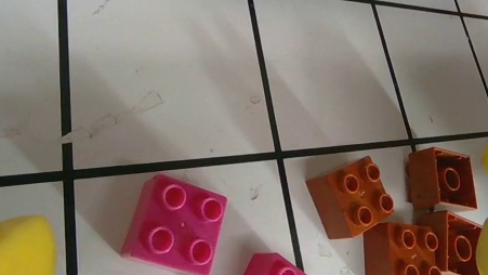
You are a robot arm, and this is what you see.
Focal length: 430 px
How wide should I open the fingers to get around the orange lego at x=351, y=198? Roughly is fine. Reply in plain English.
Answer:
36 mm or so.
